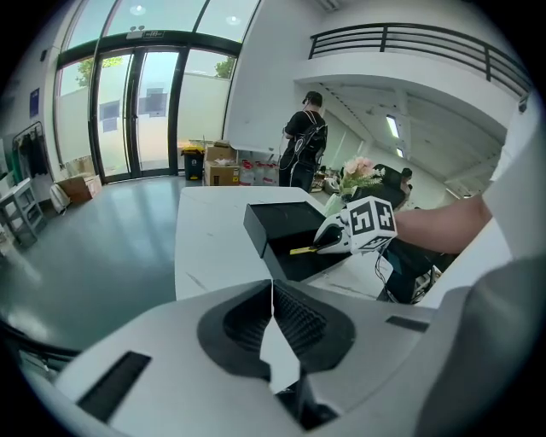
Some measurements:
### How far off is the surface at [201, 137] from whoever took this picture? [feet] Answer in JSON.
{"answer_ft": 7.0}

### Does the gap between the lens and the surface at [333, 161] exceed 10 feet? Answer in JSON.
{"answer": true}

### What's the camera depth reading for the surface at [335, 230]? [feet] Answer in JSON.
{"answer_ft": 1.1}

### Distance from camera: which is greater, the surface at [165, 160] or the surface at [161, 249]? Answer in JSON.
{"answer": "surface at [165, 160]"}

